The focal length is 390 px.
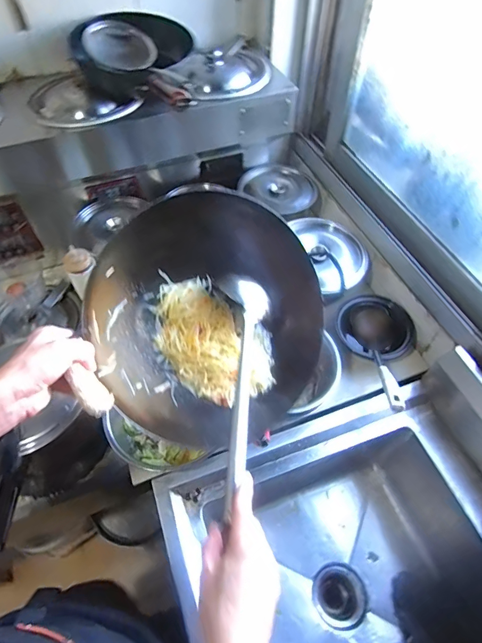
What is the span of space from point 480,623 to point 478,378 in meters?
0.495

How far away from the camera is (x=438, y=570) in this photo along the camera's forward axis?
872mm

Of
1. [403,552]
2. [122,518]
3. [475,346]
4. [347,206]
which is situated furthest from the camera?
[122,518]

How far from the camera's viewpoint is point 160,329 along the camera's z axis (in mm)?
663

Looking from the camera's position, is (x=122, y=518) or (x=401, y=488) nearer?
(x=401, y=488)

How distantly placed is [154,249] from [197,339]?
162 mm

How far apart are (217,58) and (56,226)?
0.613 metres

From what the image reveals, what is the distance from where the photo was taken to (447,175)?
798 mm

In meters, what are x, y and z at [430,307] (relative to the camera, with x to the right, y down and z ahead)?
(0.425, -0.030, 0.882)

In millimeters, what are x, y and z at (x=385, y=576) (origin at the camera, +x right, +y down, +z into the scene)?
(326, 575, 888)

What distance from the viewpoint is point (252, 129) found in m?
0.932

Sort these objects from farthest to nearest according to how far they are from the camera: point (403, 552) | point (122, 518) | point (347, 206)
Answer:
point (122, 518), point (347, 206), point (403, 552)

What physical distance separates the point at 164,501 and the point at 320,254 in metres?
0.651

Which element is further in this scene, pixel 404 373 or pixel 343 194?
pixel 343 194

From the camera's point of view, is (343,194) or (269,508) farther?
(343,194)

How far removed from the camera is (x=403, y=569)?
892 millimetres

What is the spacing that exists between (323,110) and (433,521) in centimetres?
112.6

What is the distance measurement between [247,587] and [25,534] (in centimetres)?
74.4

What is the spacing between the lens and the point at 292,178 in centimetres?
114.7

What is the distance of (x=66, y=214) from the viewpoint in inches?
43.45

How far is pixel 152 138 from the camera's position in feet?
2.905

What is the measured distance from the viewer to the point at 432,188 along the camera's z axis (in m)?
0.838

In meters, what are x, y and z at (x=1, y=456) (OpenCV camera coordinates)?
(-0.423, 0.238, 0.696)
